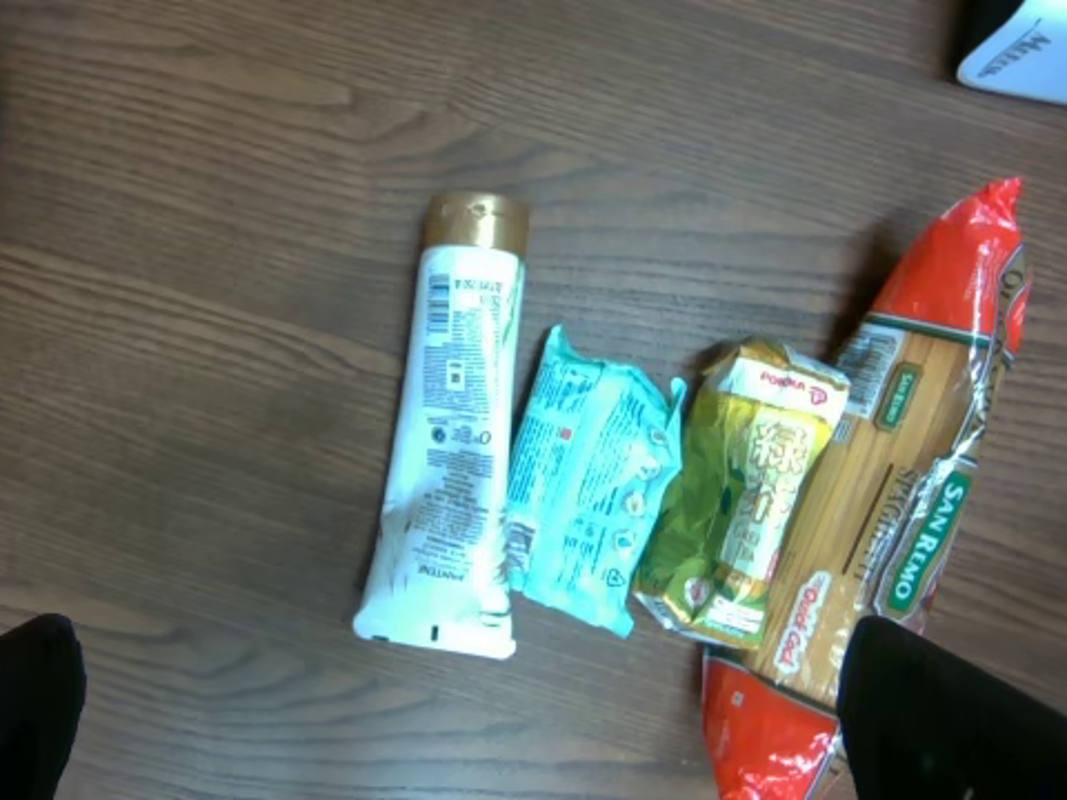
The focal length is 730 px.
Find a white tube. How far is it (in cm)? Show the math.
Pixel: (434, 598)
Endpoints: (432, 648), (499, 197)
Span in the image = √((499 - 432)² + (648 - 197)²) = 456 px
Actual span ≈ 20.9 cm
Depth = focal length · actual span / span in the image = 730 · 20.9 / 456 = 33.5 cm
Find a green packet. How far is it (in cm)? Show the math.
Pixel: (596, 454)
Endpoints: (551, 605), (626, 365)
Span in the image = √((626 - 551)² + (605 - 365)²) = 251 px
Actual span ≈ 12.0 cm
Depth = focal length · actual span / span in the image = 730 · 12.0 / 251 = 34.9 cm
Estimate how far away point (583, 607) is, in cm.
34.4
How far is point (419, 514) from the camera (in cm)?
33.7
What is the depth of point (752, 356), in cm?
32.0
